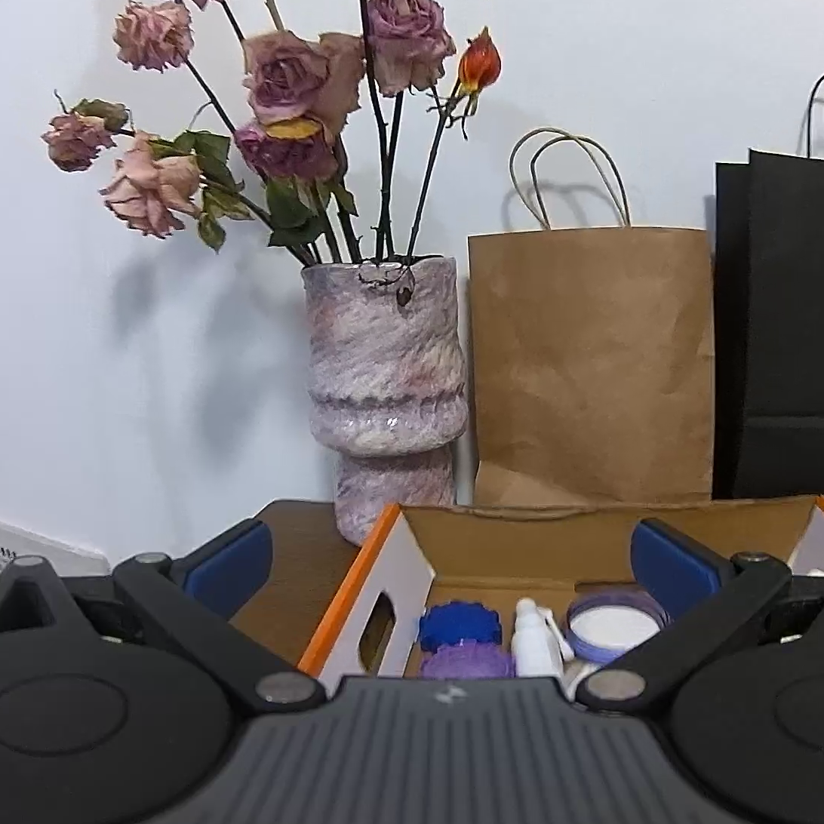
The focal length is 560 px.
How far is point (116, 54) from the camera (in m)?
0.516
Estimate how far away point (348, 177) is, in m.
0.505
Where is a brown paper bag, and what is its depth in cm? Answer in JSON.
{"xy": [591, 325], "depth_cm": 43.7}
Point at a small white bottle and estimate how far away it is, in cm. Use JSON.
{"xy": [537, 648], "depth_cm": 29.8}
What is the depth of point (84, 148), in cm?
38.5
